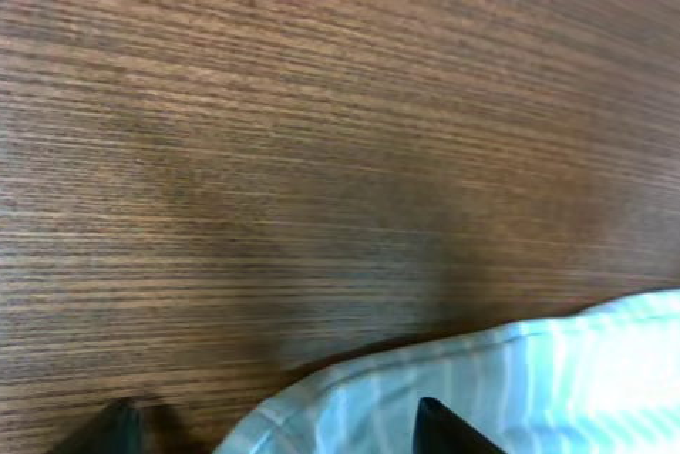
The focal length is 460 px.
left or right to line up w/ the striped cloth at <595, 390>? right
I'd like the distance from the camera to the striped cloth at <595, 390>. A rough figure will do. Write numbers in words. sixteen centimetres
